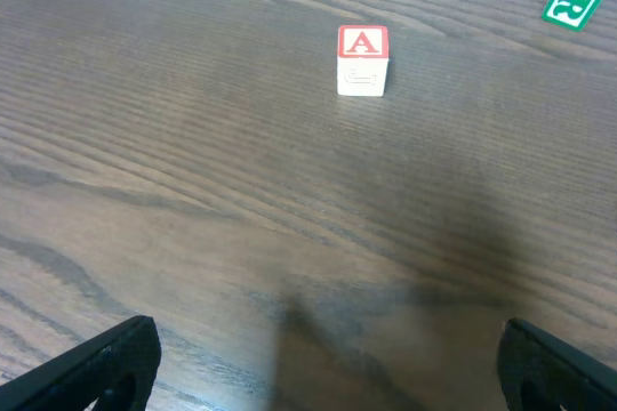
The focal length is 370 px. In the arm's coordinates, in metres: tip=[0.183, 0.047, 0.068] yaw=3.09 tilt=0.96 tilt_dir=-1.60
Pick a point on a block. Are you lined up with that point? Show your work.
Block: pixel (361, 39)
Going straight down, the gripper lands at: (325, 368)
Offset right in the picture ≈ 0.021 m
Offset up in the picture ≈ 0.178 m
Picture right, in the arm's axes = (cos(yaw), sin(yaw)) = (cos(3.09), sin(3.09)) = (-0.999, 0.052)
Picture up, in the arm's axes = (-sin(yaw), cos(yaw)) = (-0.052, -0.999)
Move = offset right × picture right + offset up × picture up = 0.021 × (-0.999, 0.052) + 0.178 × (-0.052, -0.999) = (-0.030, -0.177) m
New position = tip + move = (0.183, 0.047) + (-0.030, -0.177) = (0.153, -0.130) m
Length of the move = √((-0.030)² + (-0.177)²) = 0.180 m
Lined up (within 0.02 m)? 0.180 ≥ 0.02, so no
